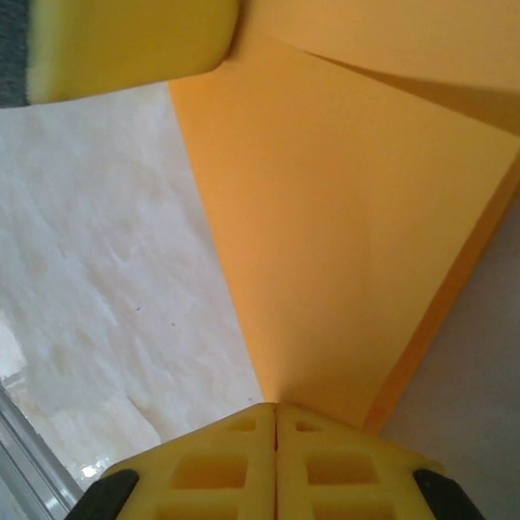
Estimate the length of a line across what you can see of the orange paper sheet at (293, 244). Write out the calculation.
Real size ≈ 6.4 cm
Opposite edges: (250, 353), (362, 76)
Apparent size = sqrt((362 - 250)^2 + (353 - 76)^2) = 299 px
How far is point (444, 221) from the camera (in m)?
0.07
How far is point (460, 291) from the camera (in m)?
0.07
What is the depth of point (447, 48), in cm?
6.5
